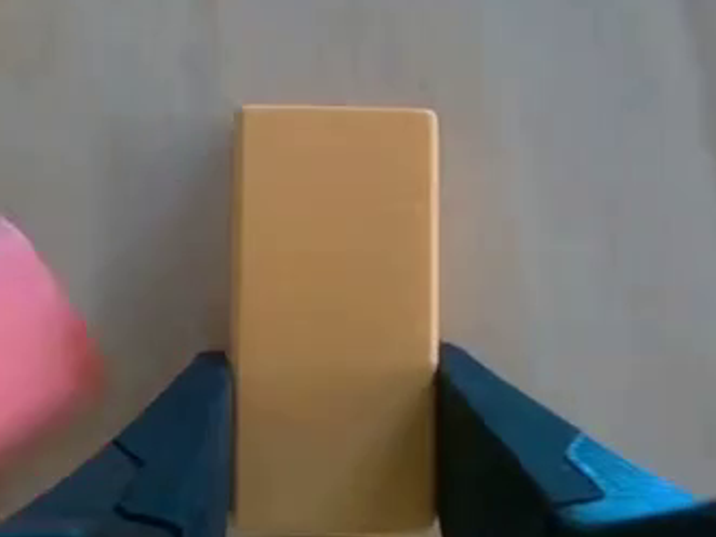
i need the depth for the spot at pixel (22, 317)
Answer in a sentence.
The spot at pixel (22, 317) sits about 0.090 metres away.
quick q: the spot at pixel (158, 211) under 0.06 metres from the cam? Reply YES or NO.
NO.
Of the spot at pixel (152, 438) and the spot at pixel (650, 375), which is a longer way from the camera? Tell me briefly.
the spot at pixel (650, 375)
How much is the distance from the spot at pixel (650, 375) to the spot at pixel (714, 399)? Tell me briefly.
~0.011 metres
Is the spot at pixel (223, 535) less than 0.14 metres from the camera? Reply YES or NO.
YES.
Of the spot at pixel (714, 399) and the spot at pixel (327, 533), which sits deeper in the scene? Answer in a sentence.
The more distant is the spot at pixel (714, 399).
